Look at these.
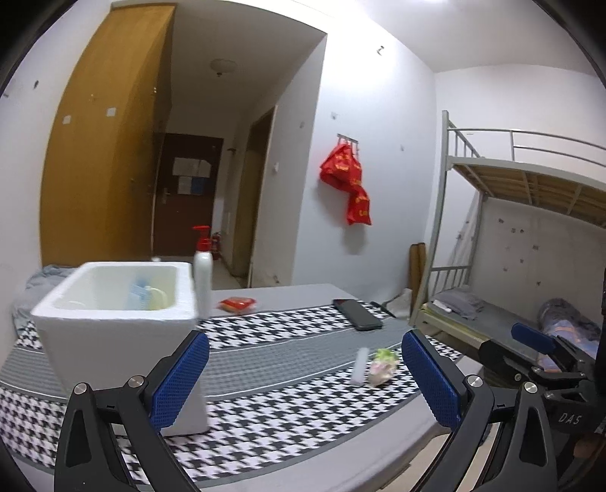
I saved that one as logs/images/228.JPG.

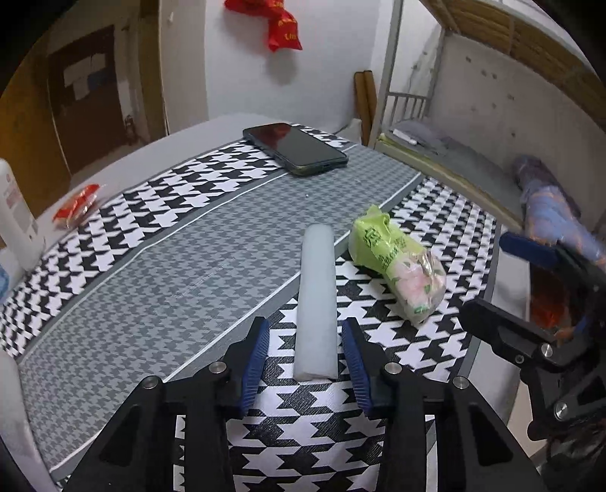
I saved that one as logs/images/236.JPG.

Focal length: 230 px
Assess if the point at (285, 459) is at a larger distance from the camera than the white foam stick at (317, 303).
No

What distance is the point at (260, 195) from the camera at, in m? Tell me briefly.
About 0.21 m.

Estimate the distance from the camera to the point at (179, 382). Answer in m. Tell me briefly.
0.07 m, roughly.

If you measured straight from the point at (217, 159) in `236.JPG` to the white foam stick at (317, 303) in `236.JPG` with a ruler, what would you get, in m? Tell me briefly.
Straight line: 0.24 m.

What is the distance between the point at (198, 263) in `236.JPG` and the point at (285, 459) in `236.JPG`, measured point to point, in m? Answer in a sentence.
It's about 0.14 m.

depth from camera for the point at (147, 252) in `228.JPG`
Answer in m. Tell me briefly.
Roughly 2.76 m from the viewpoint.

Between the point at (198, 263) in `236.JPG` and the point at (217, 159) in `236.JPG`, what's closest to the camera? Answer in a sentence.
That would be the point at (198, 263) in `236.JPG`.

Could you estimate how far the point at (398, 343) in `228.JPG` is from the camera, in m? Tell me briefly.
0.48 m.

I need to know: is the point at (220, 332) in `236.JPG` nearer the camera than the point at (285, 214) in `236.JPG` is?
Yes

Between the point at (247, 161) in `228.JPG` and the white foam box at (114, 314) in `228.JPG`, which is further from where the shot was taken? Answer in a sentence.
The farther one is the point at (247, 161) in `228.JPG`.

